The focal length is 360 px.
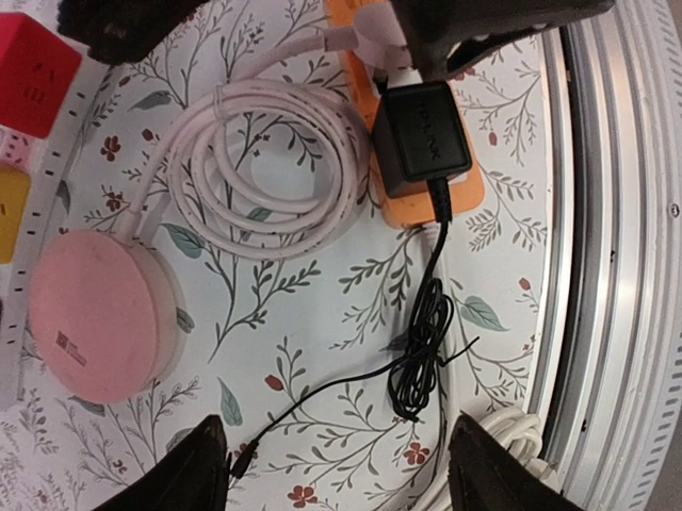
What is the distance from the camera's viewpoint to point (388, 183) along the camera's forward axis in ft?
0.476

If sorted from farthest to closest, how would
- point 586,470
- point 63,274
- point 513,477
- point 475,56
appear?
point 586,470, point 63,274, point 475,56, point 513,477

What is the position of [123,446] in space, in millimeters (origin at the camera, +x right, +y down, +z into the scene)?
(-149, 136, 197)

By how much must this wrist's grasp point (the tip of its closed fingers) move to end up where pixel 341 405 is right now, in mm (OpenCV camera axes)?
(2, 36, 102)

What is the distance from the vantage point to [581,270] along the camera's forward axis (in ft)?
0.673

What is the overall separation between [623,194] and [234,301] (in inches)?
10.28

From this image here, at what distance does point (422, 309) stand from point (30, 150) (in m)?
0.256

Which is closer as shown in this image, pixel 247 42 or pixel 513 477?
pixel 513 477

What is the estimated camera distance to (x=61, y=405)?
0.648 ft

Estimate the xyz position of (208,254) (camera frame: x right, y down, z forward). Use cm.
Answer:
(-7.3, 0.3, 19.7)

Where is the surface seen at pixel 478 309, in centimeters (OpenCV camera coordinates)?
(8.0, 3.4, 19.5)

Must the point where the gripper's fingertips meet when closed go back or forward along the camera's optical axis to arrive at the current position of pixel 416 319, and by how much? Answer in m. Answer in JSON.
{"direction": "forward", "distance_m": 0.085}

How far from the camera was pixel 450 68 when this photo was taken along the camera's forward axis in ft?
0.401

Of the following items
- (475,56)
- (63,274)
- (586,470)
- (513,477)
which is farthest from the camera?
(586,470)

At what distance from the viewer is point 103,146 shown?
19.9 centimetres

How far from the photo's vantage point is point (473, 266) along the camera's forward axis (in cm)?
19.5

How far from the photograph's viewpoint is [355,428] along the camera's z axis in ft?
0.639

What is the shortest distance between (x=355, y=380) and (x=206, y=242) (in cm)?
11.5

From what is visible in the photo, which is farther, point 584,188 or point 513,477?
point 584,188

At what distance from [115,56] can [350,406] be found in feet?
0.642

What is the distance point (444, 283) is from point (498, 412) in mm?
84

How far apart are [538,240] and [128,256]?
0.755 ft

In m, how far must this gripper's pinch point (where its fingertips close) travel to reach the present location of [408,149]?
0.093

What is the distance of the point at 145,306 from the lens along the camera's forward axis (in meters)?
0.168

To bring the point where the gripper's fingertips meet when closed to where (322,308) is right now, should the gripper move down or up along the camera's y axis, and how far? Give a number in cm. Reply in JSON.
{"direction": "up", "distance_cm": 2.1}

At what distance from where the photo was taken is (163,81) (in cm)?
19.9

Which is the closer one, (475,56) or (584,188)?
(475,56)
